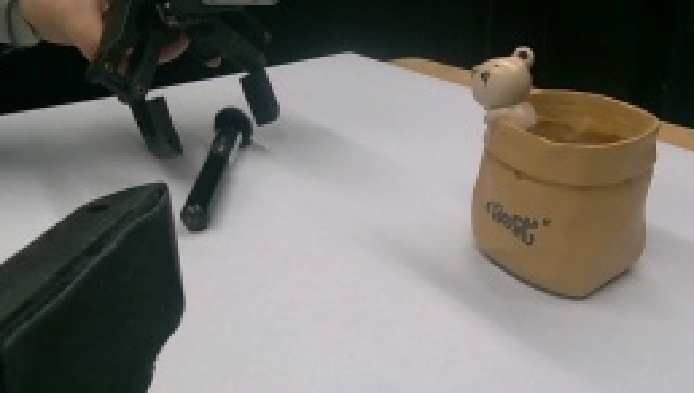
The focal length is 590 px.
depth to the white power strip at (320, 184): No white power strip in this image
the brush at (213, 165) distance from lens: 396 millimetres
the cup at (566, 192) z distance from camera: 241 millimetres
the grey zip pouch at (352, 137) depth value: No grey zip pouch in view
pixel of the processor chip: No processor chip in this image
closest between pixel (9, 227) and pixel (525, 359): Pixel (525, 359)
